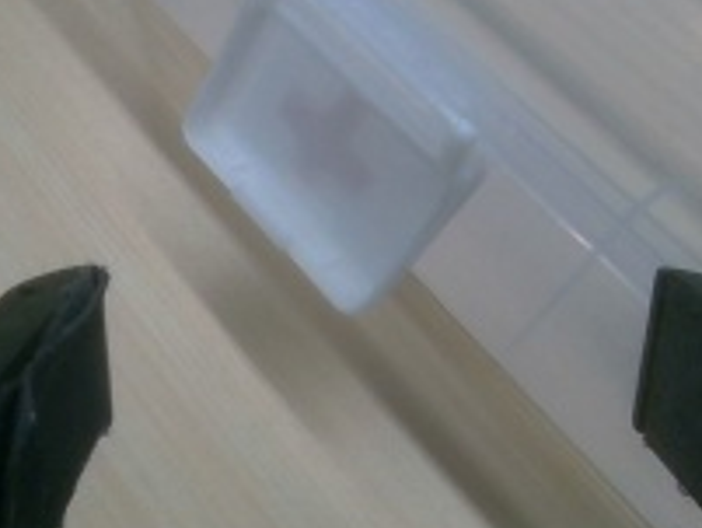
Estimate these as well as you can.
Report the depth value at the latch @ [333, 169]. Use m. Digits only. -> 0.178
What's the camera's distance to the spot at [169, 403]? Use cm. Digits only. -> 21.7
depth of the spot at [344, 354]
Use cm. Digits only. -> 22.7
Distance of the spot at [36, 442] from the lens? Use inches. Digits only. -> 2.9
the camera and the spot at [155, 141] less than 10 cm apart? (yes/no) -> No.
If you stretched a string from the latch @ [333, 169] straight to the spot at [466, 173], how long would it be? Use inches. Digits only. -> 1.5
